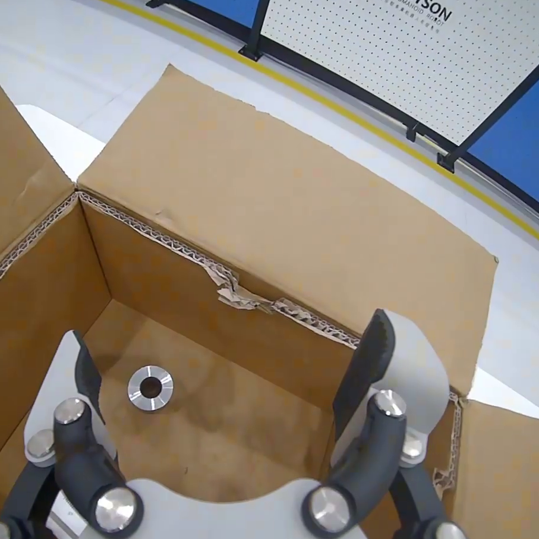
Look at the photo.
- Grasp planning: width of the round metal disc at pixel <151, 385> (metres)?
- 0.045m.
- What is the depth value of the round metal disc at pixel <151, 385> (metres)?
- 0.297m.
